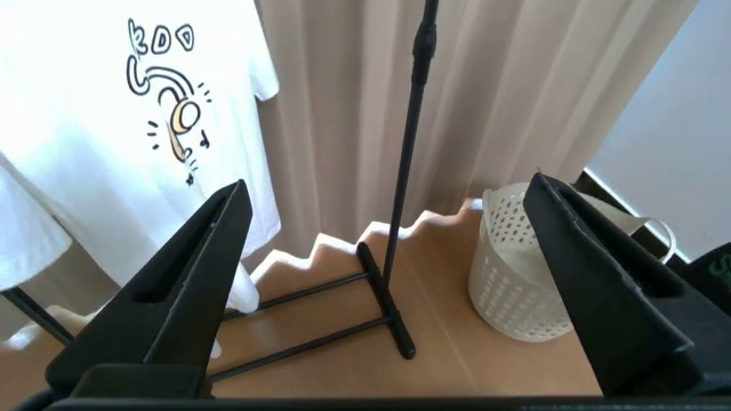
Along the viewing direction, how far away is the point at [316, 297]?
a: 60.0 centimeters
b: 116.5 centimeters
b
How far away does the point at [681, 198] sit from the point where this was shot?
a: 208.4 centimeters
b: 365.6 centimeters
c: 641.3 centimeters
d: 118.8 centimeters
d
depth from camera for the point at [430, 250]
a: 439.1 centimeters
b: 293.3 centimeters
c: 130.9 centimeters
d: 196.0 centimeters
c
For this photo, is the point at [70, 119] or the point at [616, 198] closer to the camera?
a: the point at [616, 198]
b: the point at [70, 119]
b
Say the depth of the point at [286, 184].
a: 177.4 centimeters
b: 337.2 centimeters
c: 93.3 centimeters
c
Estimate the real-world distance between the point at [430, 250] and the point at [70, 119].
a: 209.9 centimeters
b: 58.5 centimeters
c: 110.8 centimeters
c
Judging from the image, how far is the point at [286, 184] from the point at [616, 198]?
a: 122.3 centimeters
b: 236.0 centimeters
a
